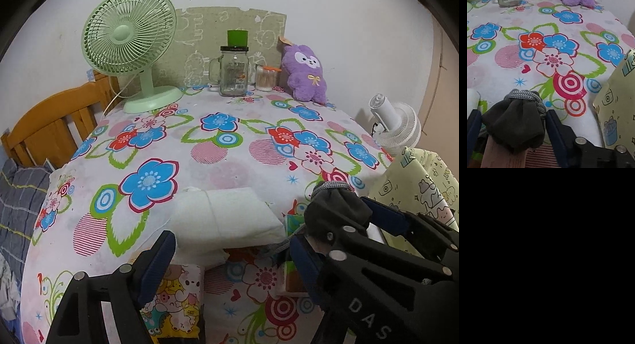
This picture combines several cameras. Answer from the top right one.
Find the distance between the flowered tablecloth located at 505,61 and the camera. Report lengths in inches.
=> 9.3 in.
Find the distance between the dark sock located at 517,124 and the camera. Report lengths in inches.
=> 4.1 in.
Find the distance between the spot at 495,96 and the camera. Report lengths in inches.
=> 7.5 in.
